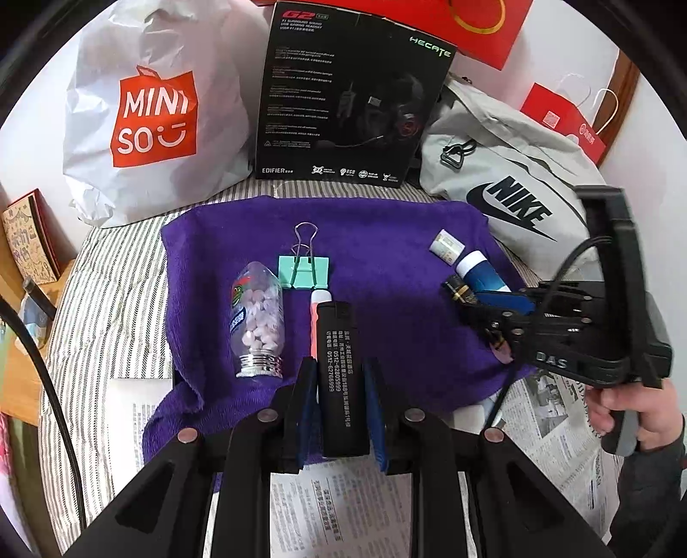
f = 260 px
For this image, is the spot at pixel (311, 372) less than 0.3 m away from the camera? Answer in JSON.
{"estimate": true}

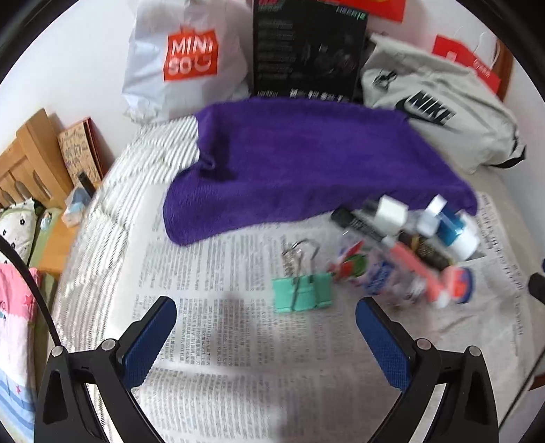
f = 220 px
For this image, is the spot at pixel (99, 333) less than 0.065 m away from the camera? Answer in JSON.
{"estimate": false}

